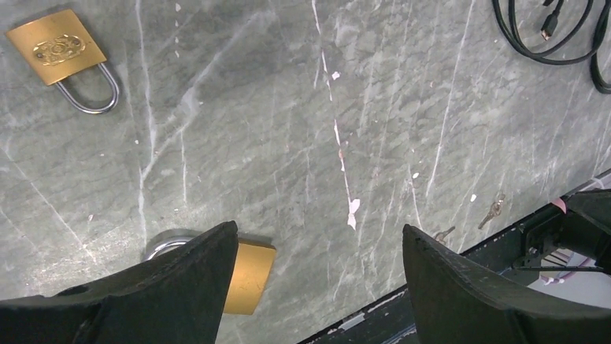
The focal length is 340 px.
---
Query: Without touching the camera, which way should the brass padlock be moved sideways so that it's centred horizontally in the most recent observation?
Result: Right.
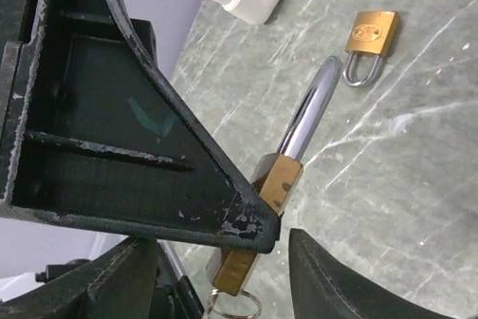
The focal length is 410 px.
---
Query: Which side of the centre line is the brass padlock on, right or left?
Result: Right.
